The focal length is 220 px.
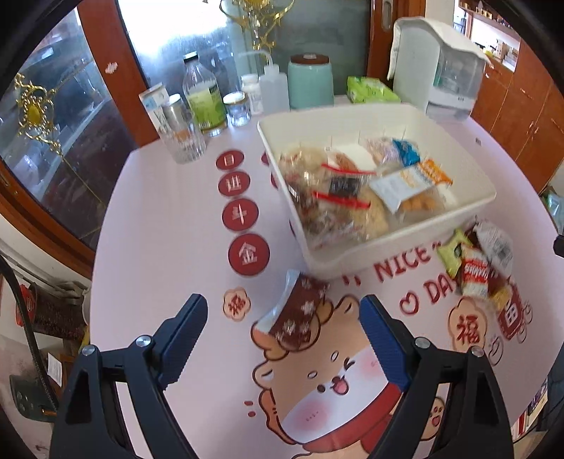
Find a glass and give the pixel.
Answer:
(183, 141)

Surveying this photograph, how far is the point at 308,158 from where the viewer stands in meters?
0.317

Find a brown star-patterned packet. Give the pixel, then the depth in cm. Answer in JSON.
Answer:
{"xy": [294, 310], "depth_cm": 22.4}

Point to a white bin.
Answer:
(468,208)

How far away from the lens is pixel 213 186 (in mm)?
350

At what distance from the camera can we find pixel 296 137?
0.333 m

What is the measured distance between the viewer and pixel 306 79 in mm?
372

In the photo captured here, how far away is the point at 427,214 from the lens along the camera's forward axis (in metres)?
0.249

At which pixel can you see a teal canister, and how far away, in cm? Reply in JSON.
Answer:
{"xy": [310, 82], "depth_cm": 37.7}

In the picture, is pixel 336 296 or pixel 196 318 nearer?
pixel 196 318

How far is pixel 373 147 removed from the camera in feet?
1.081

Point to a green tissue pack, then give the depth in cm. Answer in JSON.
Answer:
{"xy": [370, 90], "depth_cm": 38.3}

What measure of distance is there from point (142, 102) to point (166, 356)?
53.6 cm

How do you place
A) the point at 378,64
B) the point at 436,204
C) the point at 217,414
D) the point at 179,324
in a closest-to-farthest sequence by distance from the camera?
the point at 179,324 → the point at 217,414 → the point at 436,204 → the point at 378,64

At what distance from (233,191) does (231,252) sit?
0.110m

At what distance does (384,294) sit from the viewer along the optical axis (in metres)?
0.237

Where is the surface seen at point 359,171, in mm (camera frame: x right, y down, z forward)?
(117, -101, 299)

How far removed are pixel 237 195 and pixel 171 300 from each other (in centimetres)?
18.6

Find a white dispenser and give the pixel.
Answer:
[440, 67]

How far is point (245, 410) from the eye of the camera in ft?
0.606

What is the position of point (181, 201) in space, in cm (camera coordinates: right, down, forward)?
(-17.0, -6.5, 34.1)

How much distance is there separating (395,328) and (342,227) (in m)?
0.176

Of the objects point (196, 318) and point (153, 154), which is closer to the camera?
point (196, 318)
